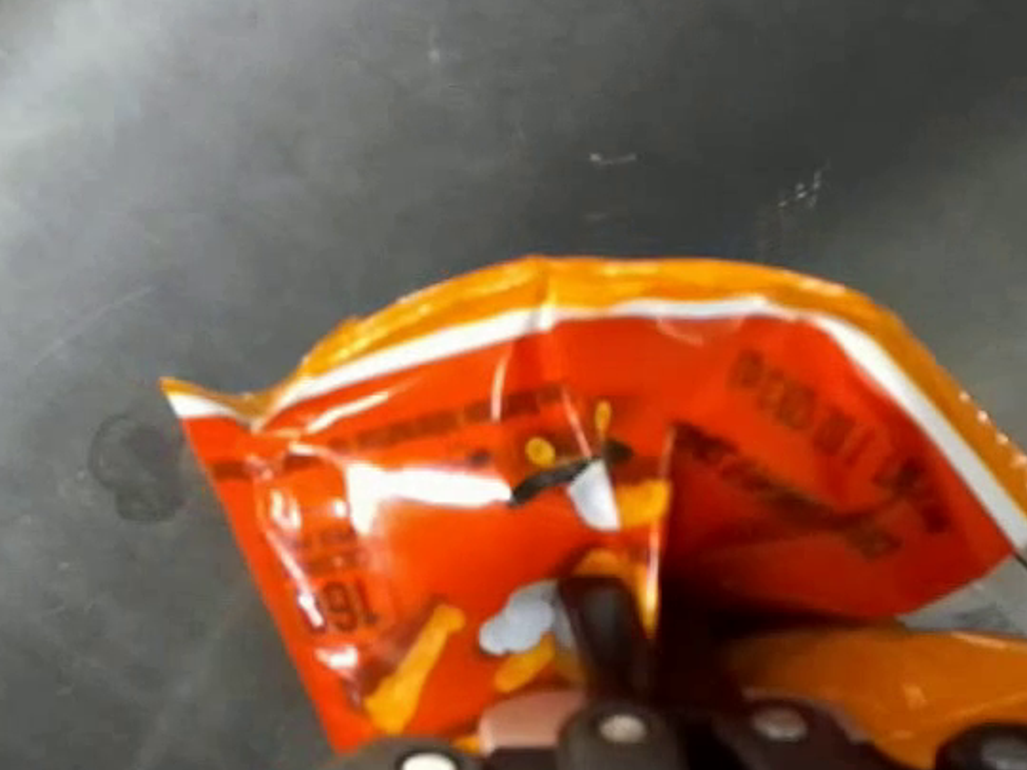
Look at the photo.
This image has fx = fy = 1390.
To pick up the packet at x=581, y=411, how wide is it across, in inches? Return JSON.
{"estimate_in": 1.5}
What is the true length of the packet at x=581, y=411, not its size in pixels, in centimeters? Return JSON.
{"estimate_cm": 8.1}
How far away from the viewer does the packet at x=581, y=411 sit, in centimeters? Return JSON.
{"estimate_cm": 14.8}
